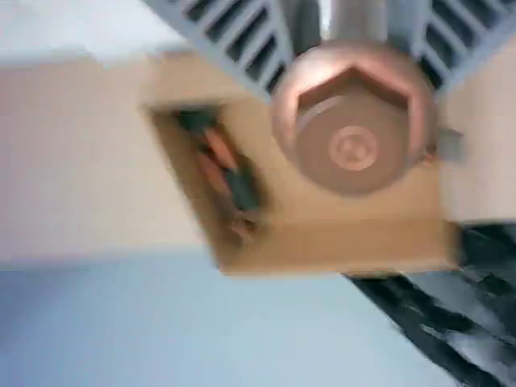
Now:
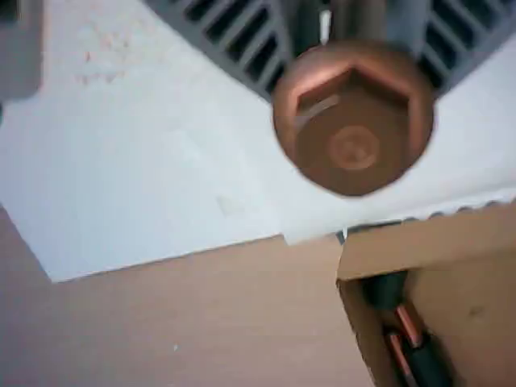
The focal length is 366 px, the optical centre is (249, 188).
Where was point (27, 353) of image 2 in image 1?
out of view
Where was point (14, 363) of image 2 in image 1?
out of view
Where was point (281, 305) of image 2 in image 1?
out of view
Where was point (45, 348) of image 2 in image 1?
out of view
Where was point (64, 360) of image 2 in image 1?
out of view
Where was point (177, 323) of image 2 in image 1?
out of view
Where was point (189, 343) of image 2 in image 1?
out of view
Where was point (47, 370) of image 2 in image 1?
out of view
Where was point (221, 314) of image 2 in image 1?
out of view
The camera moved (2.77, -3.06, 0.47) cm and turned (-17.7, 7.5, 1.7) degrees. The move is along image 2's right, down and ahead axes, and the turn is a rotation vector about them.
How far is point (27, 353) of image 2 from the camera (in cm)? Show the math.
Match in image 1: out of view, so can't triangulate
Depth by eye ≈ 30.5 cm
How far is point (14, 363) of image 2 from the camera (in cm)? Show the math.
Match in image 1: out of view, so can't triangulate
Depth by eye ≈ 30.0 cm
